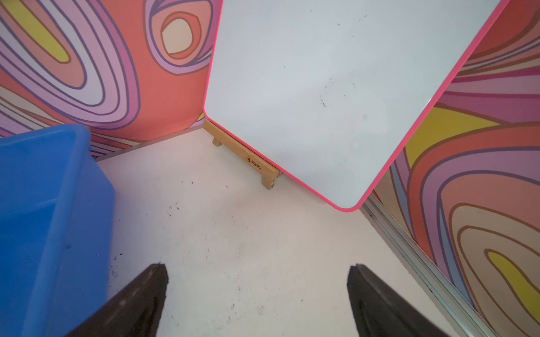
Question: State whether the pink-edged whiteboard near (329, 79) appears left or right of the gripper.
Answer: Right.

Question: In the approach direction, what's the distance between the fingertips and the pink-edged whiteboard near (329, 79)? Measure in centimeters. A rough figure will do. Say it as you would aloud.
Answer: Twenty-two centimetres.

